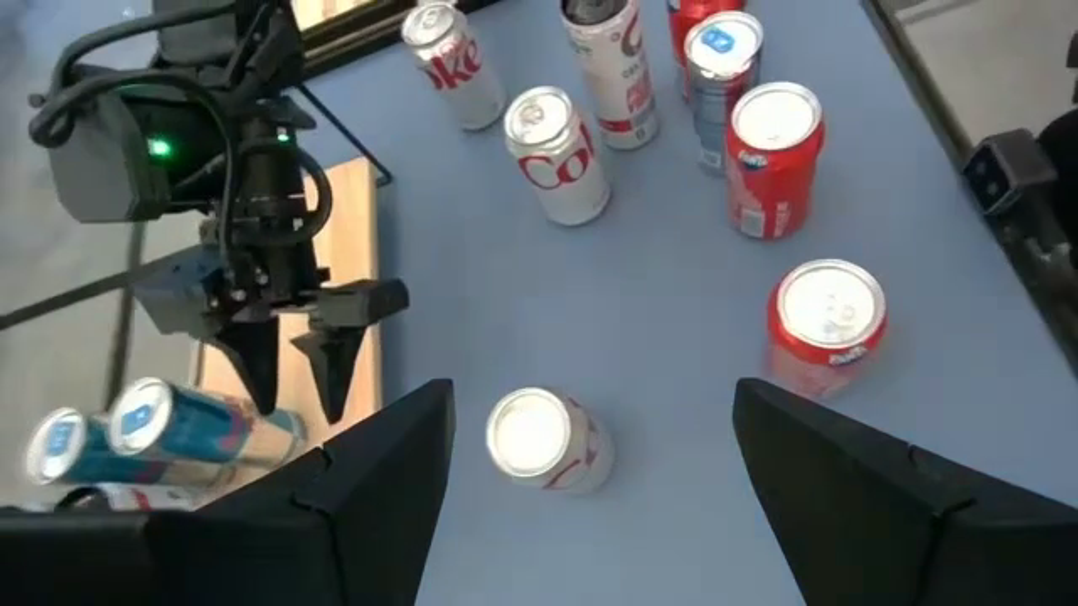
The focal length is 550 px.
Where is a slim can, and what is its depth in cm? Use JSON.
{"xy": [174, 421], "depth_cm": 35.5}
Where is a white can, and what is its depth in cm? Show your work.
Location: (548, 440)
Edge pixels: (540, 486), (560, 396)
Apparent size = √((560 − 540)² + (486 − 396)²) = 92 px
Actual size ≈ 5.5 cm
Depth = focal length × actual size ÷ apparent size = 550 × 5.5 ÷ 92 = 32.9 cm
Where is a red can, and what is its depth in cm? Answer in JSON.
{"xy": [829, 303], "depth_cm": 30.2}
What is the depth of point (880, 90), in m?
0.466
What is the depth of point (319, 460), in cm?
7.0
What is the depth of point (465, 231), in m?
0.547
